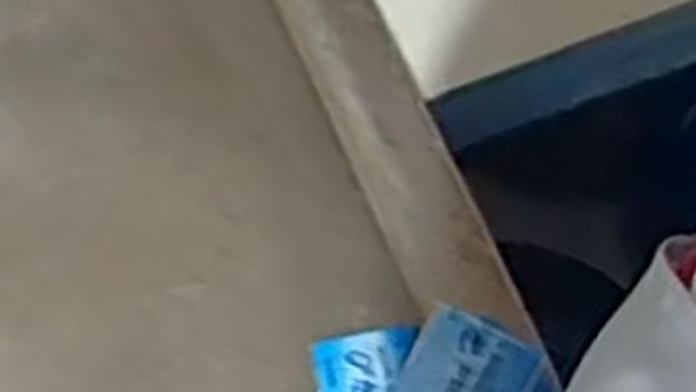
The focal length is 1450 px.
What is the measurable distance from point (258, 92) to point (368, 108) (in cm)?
4.8

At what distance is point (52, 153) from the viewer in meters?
0.618

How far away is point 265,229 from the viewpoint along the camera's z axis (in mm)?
608

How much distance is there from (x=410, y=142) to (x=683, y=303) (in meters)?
0.270

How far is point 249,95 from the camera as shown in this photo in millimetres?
633

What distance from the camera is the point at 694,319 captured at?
0.355 metres

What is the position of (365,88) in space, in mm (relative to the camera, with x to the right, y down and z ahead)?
(7, -46, 631)

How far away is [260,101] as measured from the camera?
0.631m

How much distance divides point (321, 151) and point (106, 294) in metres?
0.110

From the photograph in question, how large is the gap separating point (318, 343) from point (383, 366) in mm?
28

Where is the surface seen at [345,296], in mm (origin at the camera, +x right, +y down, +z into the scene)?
(-1, 42, 599)

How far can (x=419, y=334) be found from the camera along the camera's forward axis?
590 millimetres

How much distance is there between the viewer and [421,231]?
0.607 meters

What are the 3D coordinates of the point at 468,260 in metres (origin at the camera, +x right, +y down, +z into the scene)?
(0.050, 0.027, 0.600)

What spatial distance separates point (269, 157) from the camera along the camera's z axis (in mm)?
618

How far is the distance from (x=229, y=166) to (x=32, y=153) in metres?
0.085

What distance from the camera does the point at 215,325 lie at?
0.595 metres

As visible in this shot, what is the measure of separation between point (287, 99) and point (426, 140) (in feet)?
0.207
